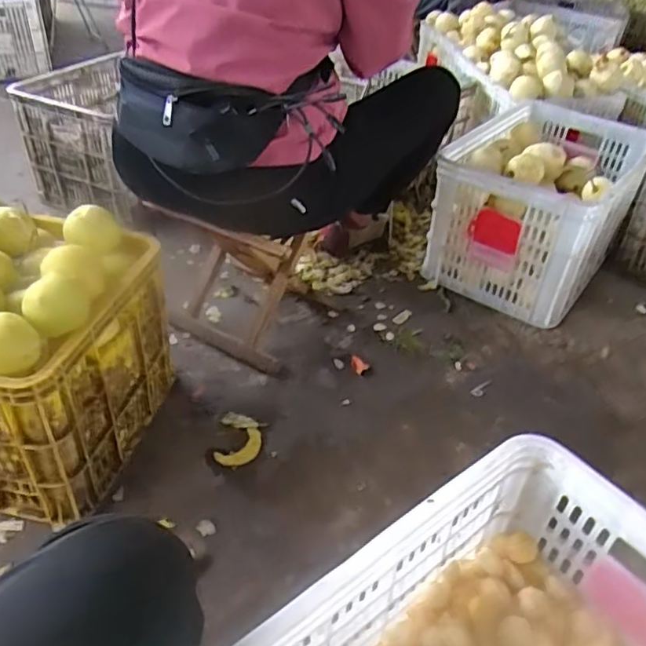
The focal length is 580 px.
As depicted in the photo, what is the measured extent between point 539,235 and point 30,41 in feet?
7.335

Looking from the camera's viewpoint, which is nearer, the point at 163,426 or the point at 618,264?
the point at 163,426

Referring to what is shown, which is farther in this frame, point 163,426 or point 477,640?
point 163,426

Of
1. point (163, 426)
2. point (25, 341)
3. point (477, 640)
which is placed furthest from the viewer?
point (163, 426)

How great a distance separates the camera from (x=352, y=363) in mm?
1175

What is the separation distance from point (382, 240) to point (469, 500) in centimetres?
102.8

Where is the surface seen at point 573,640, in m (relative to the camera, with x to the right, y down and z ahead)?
(0.275, 0.349, 0.643)

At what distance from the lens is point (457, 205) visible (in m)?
1.301

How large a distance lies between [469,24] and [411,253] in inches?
45.50

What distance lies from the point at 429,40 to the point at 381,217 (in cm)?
116.4

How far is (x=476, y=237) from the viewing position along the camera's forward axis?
4.306 feet

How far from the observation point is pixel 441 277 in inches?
56.29

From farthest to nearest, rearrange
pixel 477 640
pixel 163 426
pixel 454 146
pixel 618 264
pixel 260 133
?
pixel 618 264 → pixel 454 146 → pixel 163 426 → pixel 260 133 → pixel 477 640

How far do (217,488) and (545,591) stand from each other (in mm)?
508

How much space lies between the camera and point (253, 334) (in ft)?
4.060

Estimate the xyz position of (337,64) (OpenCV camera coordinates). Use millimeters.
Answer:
(46, -801, 1787)

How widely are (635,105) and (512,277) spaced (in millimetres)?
910

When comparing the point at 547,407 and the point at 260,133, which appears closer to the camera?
the point at 260,133

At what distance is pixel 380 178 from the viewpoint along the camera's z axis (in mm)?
1140

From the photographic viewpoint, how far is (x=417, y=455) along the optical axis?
1.012 m

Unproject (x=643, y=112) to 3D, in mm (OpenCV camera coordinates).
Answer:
(992, -652, 1779)

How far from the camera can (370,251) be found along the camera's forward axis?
4.997 feet

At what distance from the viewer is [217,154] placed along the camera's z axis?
2.798 ft
